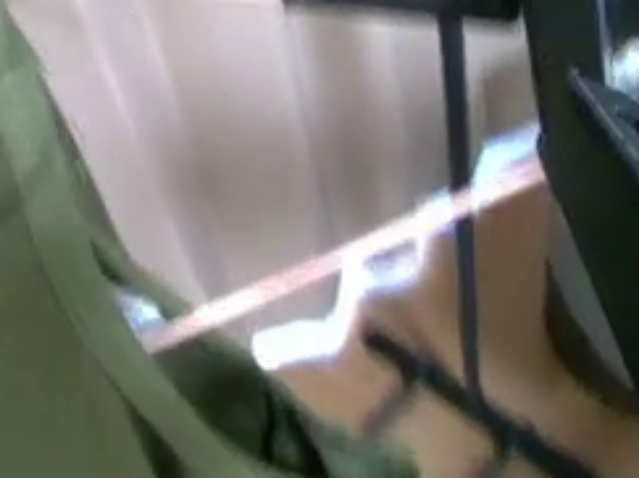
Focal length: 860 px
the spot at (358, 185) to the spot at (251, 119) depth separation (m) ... 0.24
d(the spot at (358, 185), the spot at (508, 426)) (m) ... 0.40
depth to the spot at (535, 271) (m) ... 1.49
